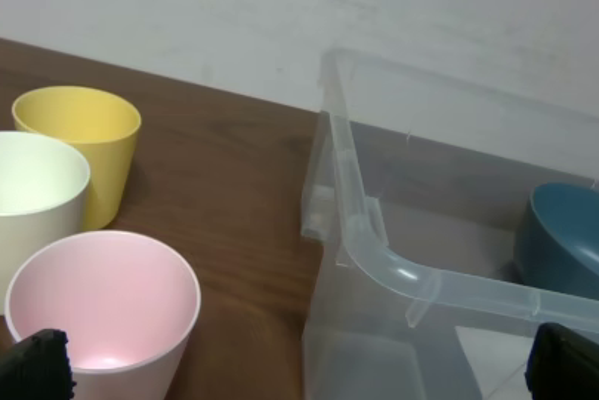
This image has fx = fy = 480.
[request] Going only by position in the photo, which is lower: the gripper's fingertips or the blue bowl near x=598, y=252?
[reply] The gripper's fingertips are lower in the photo.
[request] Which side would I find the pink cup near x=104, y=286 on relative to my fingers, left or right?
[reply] Confirmed: left.
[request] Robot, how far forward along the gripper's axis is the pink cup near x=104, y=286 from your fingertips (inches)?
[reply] 4.7 in or so.
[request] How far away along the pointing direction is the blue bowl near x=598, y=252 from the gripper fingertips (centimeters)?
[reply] Looks like 28.9 cm.
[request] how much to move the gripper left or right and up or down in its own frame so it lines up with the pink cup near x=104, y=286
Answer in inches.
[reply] In the gripper's own frame, pointing the fingers straight at the pink cup near x=104, y=286 calls for a shift of 3.6 in to the left and 3.1 in down.
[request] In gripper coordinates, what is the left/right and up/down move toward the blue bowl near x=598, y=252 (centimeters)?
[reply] Move the gripper 27.8 cm to the right and 17.5 cm down.
